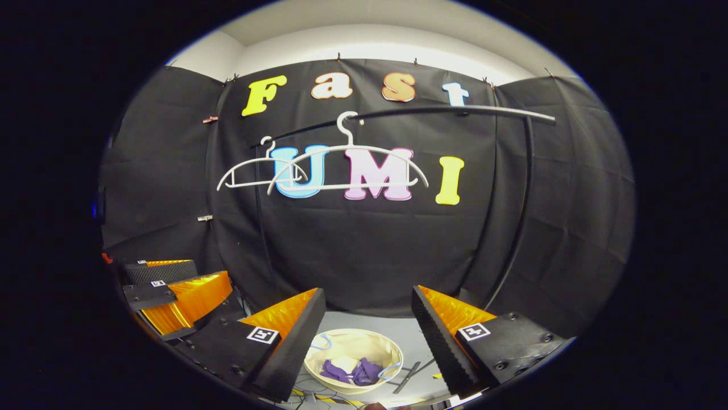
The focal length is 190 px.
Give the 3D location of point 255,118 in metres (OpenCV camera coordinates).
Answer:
(-0.628, -0.586, 0.776)

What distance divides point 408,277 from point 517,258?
27.68 inches

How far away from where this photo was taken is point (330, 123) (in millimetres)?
375

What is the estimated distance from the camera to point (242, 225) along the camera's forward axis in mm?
895

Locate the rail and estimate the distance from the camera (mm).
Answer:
[443, 110], 251 mm

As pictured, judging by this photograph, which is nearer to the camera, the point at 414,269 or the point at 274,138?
the point at 274,138

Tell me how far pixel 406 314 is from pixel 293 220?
1138 mm

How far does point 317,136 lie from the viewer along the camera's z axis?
33.10 inches

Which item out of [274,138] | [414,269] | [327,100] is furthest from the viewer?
[414,269]

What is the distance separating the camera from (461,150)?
89.2cm

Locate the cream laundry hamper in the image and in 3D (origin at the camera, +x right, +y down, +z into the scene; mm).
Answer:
[364, 344], at (-4, 626, 549)

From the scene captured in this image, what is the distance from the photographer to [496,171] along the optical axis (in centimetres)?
91.0

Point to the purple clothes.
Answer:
(357, 373)

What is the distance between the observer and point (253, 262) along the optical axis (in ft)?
3.122

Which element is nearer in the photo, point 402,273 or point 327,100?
point 327,100

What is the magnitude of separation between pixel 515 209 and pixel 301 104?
54.34 inches

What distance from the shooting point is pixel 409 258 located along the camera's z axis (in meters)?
1.003

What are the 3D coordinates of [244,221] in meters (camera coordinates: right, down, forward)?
(-0.709, 0.078, 0.892)

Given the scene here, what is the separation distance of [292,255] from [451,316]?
1.016 m

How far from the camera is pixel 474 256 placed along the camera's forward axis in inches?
41.67
